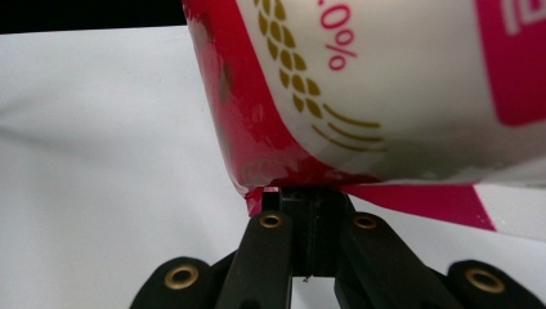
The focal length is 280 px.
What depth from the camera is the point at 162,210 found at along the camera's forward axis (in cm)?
18.6

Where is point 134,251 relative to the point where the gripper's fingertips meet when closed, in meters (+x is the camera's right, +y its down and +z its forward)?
(-0.090, 0.051, 0.051)

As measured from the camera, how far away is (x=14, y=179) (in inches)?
7.31

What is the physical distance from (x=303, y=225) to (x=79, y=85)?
28.8 cm

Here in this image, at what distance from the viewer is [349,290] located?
0.07m

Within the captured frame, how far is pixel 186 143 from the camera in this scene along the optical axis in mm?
235

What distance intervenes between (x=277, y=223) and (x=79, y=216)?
0.524ft

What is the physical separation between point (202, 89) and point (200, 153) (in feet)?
0.32

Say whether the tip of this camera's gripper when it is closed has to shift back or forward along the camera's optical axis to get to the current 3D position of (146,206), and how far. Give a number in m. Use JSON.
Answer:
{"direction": "forward", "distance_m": 0.074}

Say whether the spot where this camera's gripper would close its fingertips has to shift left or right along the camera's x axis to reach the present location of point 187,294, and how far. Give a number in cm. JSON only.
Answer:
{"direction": "left", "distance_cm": 2.5}

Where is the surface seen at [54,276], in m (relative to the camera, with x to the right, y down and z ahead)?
(-0.116, 0.065, 0.148)

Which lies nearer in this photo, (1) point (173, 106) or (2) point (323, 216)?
(2) point (323, 216)

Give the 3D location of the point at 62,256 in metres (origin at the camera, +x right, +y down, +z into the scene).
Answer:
(-0.118, 0.057, 0.155)

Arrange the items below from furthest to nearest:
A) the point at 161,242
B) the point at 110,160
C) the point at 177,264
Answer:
the point at 110,160 → the point at 161,242 → the point at 177,264

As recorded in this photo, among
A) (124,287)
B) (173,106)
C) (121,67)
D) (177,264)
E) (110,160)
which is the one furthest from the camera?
(121,67)

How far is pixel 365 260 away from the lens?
60 millimetres

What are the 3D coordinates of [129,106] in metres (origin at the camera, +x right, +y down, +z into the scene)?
(-0.133, -0.045, 0.259)

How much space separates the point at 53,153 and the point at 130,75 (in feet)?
0.40

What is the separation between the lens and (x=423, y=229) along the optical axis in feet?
0.68

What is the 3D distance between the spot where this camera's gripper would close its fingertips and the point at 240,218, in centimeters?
9.2

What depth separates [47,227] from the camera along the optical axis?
0.544ft

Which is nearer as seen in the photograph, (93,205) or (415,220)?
(93,205)

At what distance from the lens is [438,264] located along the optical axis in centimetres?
18.6

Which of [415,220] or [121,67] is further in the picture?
[121,67]

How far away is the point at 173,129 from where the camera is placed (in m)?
0.24

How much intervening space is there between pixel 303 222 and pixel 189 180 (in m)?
0.15
